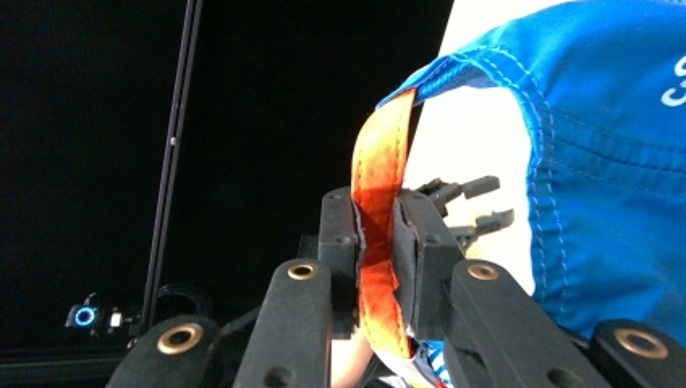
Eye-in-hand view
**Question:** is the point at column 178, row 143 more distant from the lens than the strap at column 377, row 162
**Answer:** yes

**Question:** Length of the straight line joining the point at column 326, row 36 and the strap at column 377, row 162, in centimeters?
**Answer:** 110.9 cm

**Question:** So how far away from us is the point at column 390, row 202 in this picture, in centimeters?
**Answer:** 10.9 cm

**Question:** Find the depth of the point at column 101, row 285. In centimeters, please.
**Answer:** 110.7 cm

